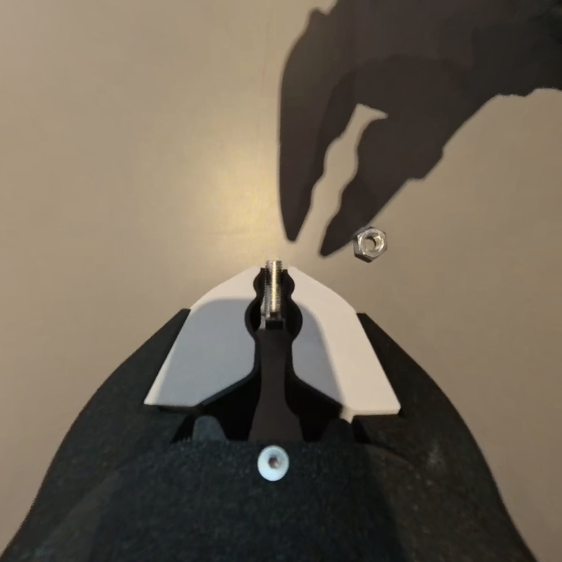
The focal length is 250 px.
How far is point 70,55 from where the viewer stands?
0.438 feet

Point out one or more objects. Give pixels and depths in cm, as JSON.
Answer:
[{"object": "tan table", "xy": [104, 133], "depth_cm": 13.6}, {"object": "bolt", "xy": [272, 289], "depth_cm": 13.7}, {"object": "loose hex nut", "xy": [369, 244], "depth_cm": 15.3}]

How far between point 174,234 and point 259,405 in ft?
0.363

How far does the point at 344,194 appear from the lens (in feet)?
0.495

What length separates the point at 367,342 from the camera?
0.272 ft

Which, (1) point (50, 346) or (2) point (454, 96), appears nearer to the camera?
(1) point (50, 346)

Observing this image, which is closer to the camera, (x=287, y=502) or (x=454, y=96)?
(x=287, y=502)

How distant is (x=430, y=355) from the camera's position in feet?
0.521

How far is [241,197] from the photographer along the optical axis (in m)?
0.145

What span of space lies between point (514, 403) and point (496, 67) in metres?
0.208

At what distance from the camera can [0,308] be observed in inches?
5.21

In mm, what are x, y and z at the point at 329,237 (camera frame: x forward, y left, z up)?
(151, -28, 25)

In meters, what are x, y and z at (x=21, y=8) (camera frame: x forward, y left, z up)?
(0.131, 0.132, 0.138)

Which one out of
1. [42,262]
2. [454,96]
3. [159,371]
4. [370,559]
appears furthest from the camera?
[454,96]

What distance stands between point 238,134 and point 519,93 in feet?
0.563

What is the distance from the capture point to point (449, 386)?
0.161 m

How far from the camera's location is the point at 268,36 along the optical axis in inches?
5.67
